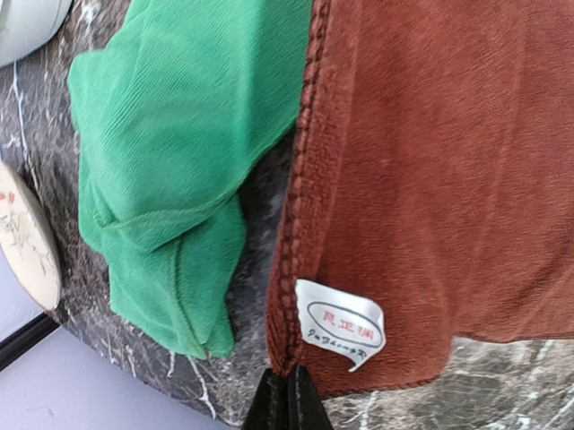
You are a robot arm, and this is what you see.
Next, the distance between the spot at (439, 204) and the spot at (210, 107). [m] 0.116m
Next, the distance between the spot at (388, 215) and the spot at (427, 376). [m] 0.108m
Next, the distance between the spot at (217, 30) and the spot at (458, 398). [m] 0.271m
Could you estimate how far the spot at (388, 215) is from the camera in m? 0.133m
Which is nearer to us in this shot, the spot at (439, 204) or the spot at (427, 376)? the spot at (439, 204)
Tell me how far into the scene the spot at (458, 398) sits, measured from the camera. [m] 0.165m
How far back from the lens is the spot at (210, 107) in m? 0.138m
